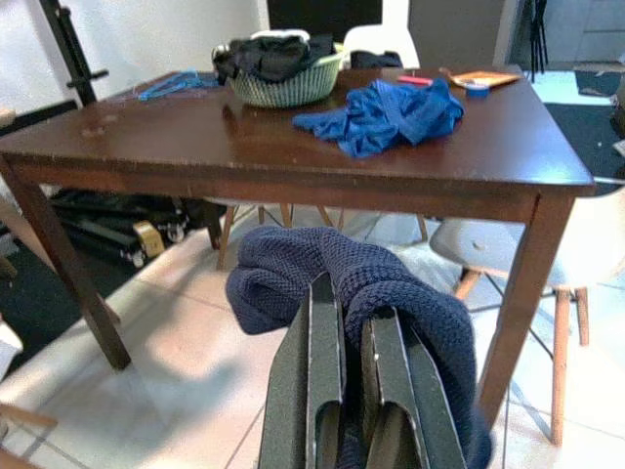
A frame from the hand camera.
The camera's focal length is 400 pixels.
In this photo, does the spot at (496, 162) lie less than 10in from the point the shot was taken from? no
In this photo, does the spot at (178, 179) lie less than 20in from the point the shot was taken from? no
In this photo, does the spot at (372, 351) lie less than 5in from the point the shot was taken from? yes
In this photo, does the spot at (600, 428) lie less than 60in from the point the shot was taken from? yes
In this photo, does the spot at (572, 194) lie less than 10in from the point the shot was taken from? no
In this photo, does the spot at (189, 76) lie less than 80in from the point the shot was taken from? yes
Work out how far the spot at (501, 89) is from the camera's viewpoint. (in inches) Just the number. 31.2
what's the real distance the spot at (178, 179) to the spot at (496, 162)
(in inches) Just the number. 18.3
